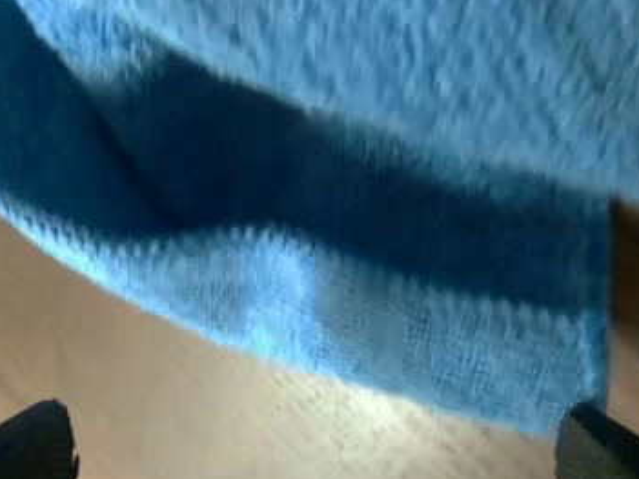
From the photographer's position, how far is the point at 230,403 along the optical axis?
18.3cm

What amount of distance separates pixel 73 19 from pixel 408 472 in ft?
0.435

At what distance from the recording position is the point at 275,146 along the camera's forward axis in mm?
131

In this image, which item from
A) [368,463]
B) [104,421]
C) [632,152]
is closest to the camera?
[632,152]

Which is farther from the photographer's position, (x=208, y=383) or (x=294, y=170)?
(x=208, y=383)

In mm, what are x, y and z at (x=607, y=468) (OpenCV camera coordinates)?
(38, 31, 79)

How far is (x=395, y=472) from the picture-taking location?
15.1 centimetres

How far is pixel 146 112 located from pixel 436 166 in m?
0.068

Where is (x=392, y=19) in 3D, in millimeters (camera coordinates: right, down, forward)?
(9, -27, 72)

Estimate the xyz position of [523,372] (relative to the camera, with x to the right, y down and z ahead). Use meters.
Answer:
(0.036, 0.024, 0.106)

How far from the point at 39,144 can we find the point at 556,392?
4.71 inches

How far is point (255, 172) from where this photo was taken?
0.439 ft

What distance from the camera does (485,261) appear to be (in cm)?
10.9

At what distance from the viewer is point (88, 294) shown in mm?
216

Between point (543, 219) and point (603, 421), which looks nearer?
point (603, 421)

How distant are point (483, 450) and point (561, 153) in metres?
0.083

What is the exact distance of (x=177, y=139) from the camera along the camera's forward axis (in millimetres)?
137

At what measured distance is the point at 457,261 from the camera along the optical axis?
0.111 m

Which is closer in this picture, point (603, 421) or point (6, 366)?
point (603, 421)

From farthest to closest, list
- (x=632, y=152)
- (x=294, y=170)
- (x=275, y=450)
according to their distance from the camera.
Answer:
(x=275, y=450), (x=294, y=170), (x=632, y=152)

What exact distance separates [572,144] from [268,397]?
0.401 feet

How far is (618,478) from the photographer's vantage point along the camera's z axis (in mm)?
76
